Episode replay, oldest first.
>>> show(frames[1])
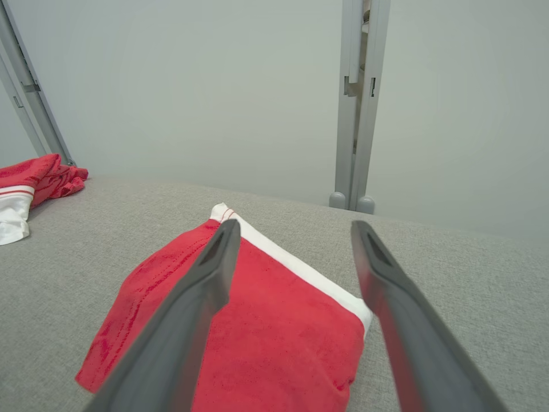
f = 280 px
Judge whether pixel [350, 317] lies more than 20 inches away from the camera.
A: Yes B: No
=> B
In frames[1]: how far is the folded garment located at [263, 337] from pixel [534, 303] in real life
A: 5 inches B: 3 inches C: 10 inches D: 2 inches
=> C
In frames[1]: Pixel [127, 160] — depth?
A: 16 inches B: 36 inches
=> B
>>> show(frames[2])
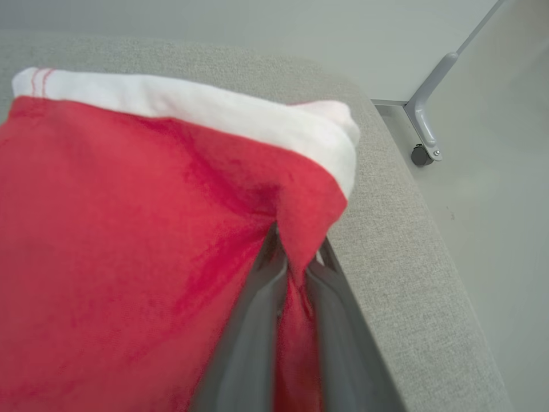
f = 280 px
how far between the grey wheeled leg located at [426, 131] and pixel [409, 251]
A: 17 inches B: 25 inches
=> B
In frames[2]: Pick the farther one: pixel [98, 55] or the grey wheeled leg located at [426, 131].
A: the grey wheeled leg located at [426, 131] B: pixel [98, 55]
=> A
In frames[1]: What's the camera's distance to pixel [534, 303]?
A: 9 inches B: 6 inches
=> A
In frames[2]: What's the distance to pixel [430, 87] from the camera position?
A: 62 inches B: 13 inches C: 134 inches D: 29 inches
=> D
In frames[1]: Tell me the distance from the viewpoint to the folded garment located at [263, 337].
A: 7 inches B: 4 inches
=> A
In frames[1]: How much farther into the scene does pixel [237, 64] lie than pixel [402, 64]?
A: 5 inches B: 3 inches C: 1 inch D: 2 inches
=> A
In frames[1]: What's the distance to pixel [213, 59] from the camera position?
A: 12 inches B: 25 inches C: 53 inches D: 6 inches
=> B
